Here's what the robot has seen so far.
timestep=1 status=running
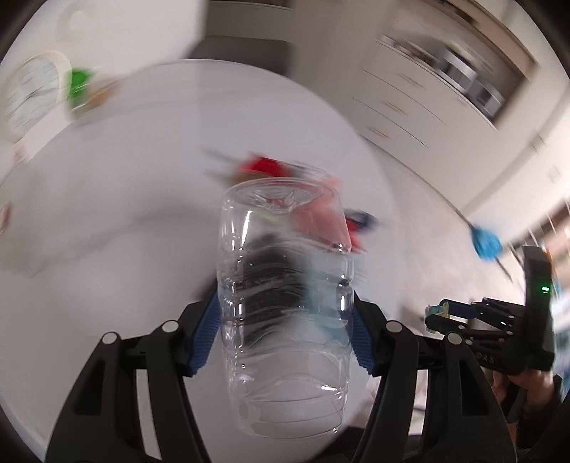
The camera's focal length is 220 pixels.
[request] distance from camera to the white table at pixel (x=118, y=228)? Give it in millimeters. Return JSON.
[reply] {"answer_mm": 265}
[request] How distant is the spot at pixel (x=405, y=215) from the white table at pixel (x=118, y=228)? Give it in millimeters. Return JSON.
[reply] {"answer_mm": 1738}
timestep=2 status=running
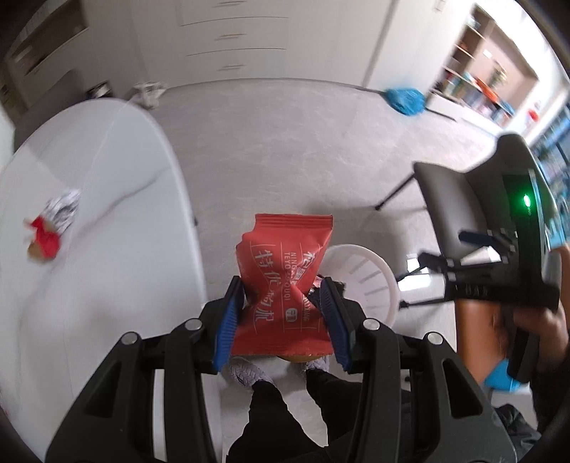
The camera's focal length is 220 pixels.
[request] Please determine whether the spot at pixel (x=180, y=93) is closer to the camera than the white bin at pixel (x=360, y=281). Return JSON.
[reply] {"answer": false}
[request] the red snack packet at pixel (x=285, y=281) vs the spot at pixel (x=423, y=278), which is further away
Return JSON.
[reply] {"answer": "spot at pixel (x=423, y=278)"}
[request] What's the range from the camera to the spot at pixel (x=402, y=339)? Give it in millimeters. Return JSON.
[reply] {"answer_mm": 68}
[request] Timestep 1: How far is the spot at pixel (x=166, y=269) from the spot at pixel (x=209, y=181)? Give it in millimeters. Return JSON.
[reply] {"answer_mm": 157}
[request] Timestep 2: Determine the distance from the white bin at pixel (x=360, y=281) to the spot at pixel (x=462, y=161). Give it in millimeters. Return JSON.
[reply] {"answer_mm": 2011}
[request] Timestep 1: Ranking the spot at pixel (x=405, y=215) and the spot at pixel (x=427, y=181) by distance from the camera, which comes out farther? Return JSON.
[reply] {"answer": "spot at pixel (x=427, y=181)"}
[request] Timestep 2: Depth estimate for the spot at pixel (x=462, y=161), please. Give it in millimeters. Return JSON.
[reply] {"answer_mm": 1537}
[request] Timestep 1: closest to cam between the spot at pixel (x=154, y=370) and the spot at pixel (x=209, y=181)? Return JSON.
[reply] {"answer": "spot at pixel (x=154, y=370)"}
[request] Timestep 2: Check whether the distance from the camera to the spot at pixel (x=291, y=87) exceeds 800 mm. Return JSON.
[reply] {"answer": true}
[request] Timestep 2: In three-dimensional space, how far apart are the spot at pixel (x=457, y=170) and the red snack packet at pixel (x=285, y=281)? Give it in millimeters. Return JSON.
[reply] {"answer_mm": 2186}
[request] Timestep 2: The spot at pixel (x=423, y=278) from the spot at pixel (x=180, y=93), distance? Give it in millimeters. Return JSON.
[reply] {"answer_mm": 2261}
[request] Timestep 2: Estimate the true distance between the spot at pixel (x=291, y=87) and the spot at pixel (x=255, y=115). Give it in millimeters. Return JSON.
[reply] {"answer_mm": 517}
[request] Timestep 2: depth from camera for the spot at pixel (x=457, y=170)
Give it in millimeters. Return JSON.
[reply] {"answer_mm": 1463}
